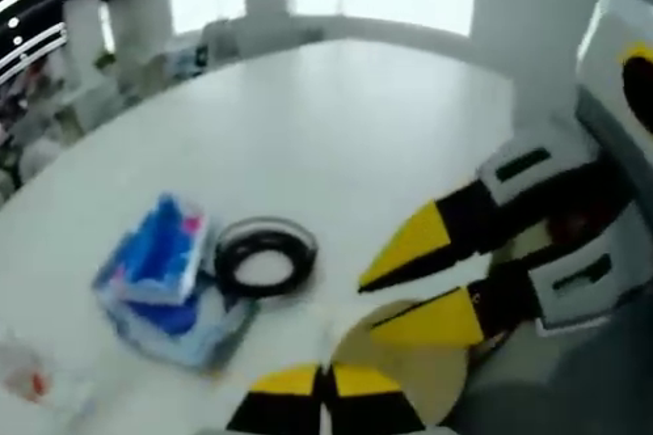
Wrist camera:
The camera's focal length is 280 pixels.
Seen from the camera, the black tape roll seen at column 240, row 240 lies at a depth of 12.4 in.
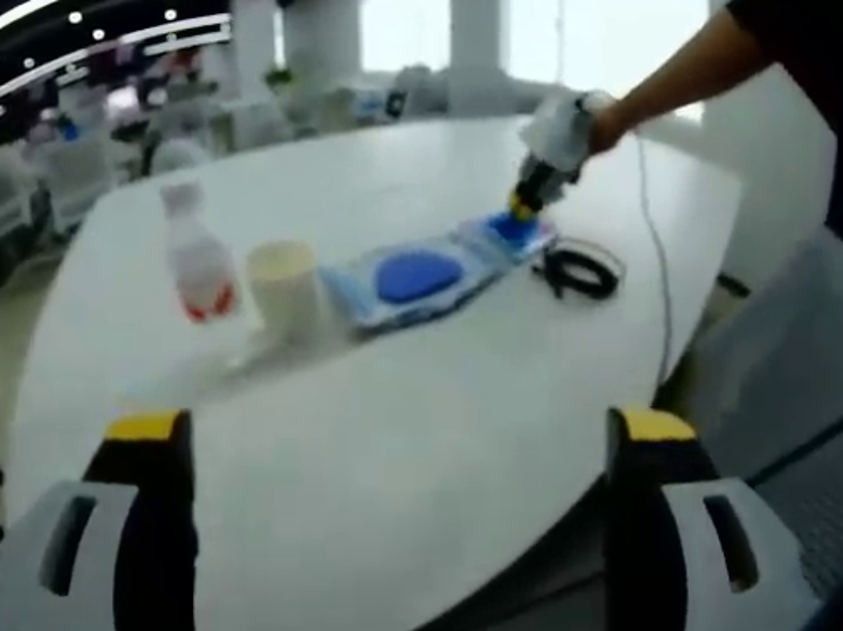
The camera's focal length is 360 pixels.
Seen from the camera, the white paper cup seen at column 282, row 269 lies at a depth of 12.1 in.
